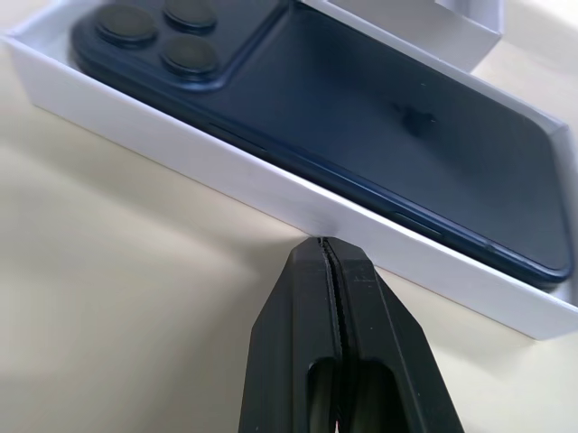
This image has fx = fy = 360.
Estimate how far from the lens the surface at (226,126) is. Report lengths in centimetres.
8.8
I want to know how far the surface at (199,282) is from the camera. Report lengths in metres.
0.089
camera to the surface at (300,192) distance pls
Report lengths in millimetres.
87
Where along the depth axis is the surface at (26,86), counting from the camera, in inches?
3.6
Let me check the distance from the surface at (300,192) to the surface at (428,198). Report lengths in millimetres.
35
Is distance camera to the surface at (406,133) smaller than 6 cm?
No.
